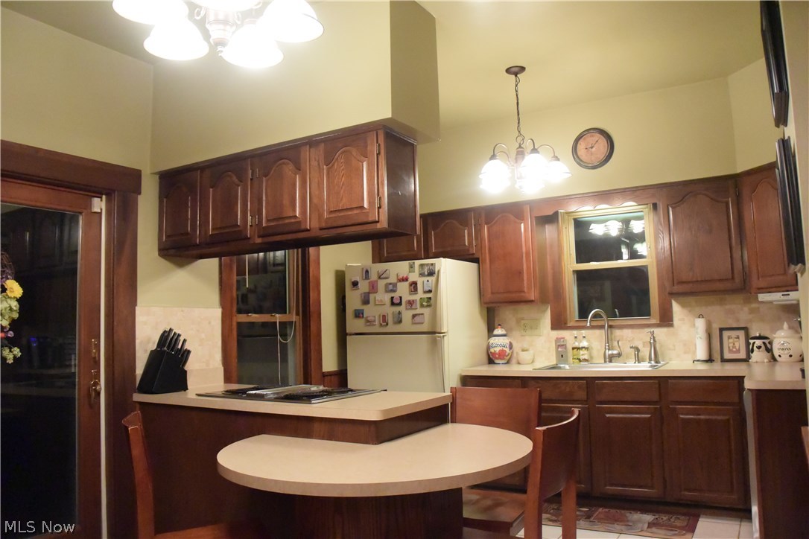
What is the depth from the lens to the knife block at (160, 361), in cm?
340.7
